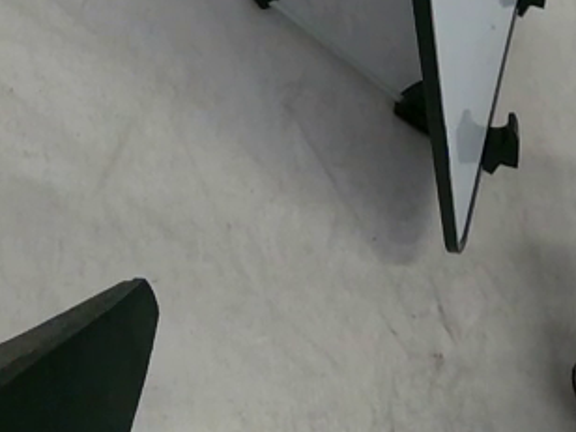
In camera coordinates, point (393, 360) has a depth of 32 centimetres.
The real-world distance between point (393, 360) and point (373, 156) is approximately 10 centimetres.
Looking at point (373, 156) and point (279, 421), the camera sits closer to point (279, 421).
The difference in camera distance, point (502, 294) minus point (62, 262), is 13 centimetres.
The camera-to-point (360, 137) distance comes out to 35 centimetres.
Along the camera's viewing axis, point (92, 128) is 27 centimetres out.
